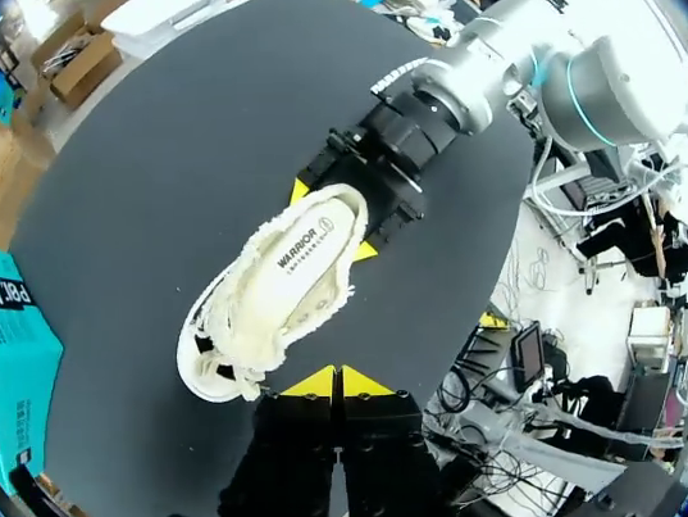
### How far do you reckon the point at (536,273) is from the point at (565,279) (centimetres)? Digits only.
43.3

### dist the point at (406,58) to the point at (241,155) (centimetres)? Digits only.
36.3

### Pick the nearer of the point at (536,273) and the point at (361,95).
point at (361,95)

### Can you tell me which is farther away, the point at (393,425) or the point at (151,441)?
point at (151,441)

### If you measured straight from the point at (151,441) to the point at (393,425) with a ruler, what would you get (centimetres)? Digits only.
34.7

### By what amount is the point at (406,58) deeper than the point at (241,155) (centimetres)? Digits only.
9.9

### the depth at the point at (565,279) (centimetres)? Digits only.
151.1

